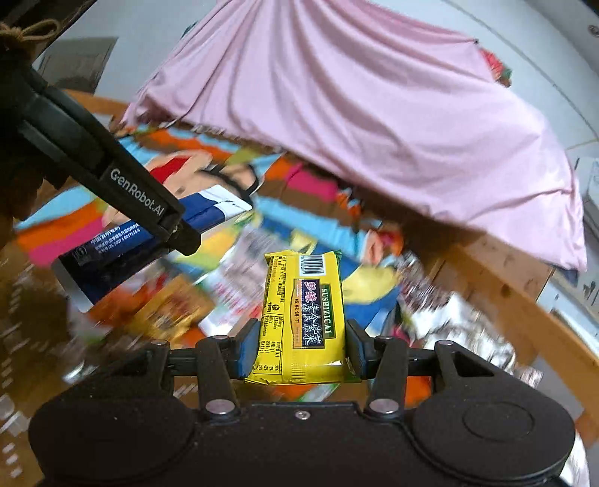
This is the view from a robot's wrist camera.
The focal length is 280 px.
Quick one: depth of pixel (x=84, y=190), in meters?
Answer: 0.383 meters
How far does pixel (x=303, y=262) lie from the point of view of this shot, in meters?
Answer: 0.179 meters
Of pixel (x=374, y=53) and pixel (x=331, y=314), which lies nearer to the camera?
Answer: pixel (x=331, y=314)
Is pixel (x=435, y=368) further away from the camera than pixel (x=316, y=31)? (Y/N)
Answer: N
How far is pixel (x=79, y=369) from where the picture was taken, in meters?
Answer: 0.168 meters
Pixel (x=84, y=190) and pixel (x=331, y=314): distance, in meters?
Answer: 0.500 meters
